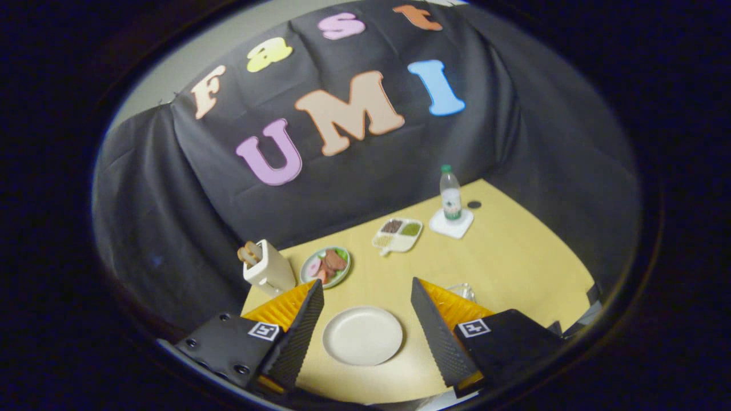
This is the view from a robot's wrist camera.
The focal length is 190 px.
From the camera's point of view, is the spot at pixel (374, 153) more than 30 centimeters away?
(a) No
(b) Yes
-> (b)
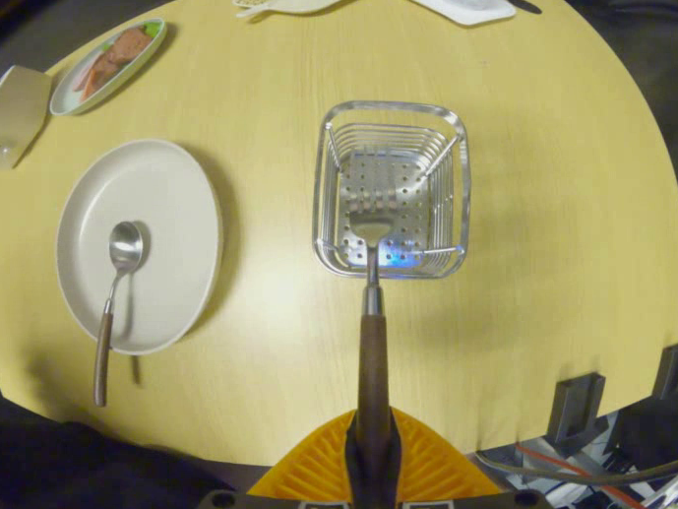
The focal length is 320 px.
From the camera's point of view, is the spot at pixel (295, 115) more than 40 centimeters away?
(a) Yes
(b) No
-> (b)
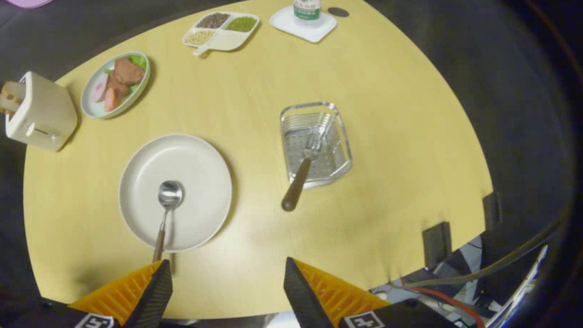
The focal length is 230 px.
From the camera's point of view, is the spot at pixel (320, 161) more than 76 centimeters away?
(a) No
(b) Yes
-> (a)
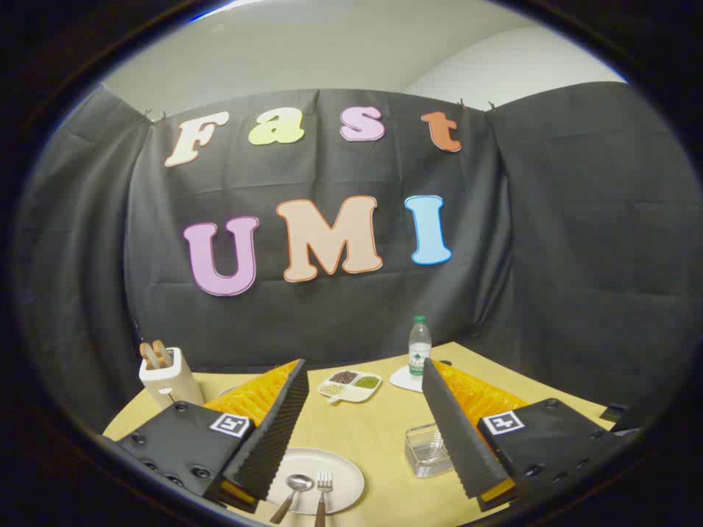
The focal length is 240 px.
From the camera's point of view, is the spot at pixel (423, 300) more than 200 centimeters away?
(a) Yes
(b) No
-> (b)
